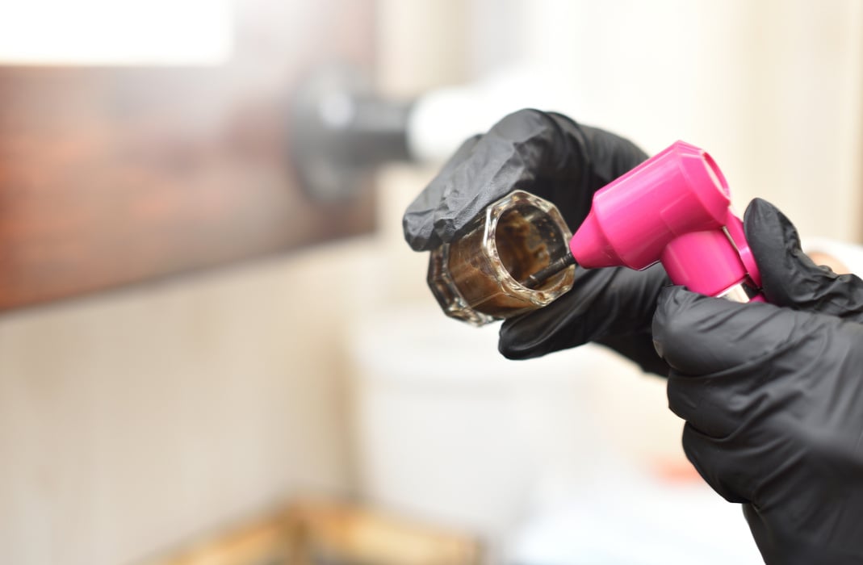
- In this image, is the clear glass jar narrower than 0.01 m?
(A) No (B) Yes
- (A)
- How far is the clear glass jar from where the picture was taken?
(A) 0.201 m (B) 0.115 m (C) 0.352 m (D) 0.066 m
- (C)
